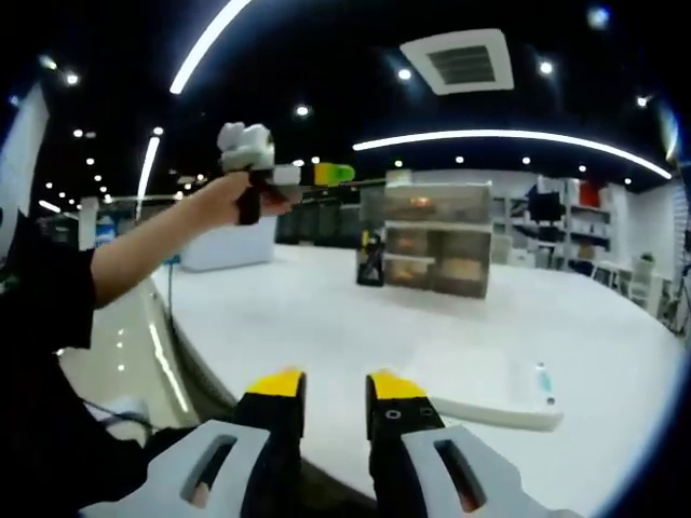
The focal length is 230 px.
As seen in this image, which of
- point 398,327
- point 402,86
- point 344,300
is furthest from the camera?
point 402,86

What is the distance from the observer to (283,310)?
0.367 metres

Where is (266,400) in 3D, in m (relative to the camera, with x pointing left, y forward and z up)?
(0.029, 0.077, -0.053)

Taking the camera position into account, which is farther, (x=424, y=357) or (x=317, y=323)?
(x=317, y=323)

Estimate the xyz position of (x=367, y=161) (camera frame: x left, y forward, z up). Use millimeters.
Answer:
(-675, 5091, 2563)

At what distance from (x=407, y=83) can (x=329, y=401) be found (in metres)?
3.253

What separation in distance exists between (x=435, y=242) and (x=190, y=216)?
1.394 feet

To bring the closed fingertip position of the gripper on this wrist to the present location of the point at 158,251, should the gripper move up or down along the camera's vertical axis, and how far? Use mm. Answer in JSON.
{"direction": "up", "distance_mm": 76}

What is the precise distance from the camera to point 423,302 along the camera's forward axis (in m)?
0.391

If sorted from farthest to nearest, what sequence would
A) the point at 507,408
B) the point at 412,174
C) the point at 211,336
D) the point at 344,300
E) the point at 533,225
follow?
1. the point at 412,174
2. the point at 533,225
3. the point at 344,300
4. the point at 211,336
5. the point at 507,408

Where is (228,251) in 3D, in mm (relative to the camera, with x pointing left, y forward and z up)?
(392, 739, 54)

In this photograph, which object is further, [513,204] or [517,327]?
[513,204]

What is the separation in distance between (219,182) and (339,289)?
13.07 inches

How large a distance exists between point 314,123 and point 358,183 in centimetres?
234.5

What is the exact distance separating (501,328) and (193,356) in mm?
412

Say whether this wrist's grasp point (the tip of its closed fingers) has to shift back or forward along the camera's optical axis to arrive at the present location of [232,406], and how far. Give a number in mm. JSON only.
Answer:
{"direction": "forward", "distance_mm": 29}

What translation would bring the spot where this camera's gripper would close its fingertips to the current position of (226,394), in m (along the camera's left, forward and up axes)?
(0.112, 0.035, -0.058)

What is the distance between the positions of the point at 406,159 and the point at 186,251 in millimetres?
5391

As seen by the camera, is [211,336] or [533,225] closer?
[211,336]

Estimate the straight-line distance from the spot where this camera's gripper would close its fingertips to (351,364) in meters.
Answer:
0.094

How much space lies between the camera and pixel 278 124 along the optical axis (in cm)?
339.6

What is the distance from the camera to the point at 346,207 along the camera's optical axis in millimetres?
5702

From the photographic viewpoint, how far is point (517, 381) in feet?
0.449

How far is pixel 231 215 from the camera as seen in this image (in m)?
0.289

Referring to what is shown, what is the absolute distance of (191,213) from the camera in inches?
9.93

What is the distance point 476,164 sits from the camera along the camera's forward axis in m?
4.156

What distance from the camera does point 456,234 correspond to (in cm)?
39.7
